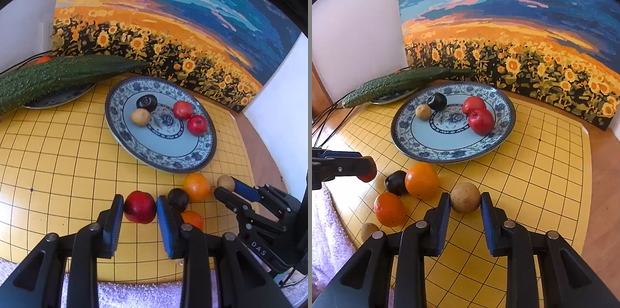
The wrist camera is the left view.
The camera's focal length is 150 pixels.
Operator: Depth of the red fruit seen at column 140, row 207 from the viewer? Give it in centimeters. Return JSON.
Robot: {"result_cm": 11.0}
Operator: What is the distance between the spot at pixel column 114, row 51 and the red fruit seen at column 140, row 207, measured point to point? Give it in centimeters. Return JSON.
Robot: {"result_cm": 26.3}
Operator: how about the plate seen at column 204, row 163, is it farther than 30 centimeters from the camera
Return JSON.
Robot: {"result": false}
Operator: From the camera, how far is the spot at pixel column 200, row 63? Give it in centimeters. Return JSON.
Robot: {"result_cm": 24.5}
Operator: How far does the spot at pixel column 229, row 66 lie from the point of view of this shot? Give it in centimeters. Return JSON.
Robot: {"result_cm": 24.6}
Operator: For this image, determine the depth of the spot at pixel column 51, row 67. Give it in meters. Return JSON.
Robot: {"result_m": 0.126}
